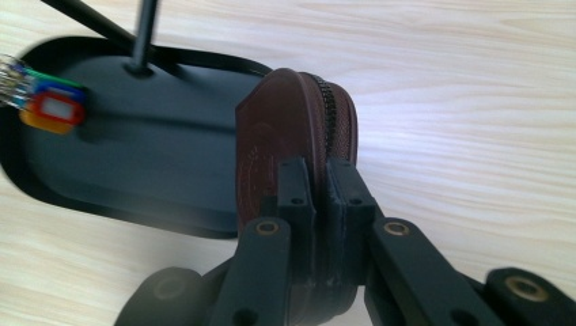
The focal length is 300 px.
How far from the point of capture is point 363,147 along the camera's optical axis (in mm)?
259

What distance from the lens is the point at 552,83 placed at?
24.4 cm

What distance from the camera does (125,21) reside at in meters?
0.288

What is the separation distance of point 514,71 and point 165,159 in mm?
316

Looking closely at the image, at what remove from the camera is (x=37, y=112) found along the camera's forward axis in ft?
0.796

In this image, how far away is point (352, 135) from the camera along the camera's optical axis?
0.121 metres

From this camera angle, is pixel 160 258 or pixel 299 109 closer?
pixel 299 109

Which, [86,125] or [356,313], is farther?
[86,125]

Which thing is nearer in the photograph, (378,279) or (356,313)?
(378,279)

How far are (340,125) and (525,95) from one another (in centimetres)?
22.2

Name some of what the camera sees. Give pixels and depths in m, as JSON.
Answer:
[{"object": "round brown zippered pouch", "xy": [292, 129], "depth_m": 0.125}, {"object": "tags", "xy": [48, 103], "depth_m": 0.249}]

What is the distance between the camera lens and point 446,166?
25.0 cm

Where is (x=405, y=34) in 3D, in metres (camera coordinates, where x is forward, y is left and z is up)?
(0.258, -0.103, 0.112)

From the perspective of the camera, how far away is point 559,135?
24.2cm

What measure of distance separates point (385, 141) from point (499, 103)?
10.0 cm

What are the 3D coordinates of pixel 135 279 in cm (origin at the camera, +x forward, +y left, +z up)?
(27.4, 14.2, -10.9)

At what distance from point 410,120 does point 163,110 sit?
22.5 centimetres

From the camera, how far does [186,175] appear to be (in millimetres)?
272
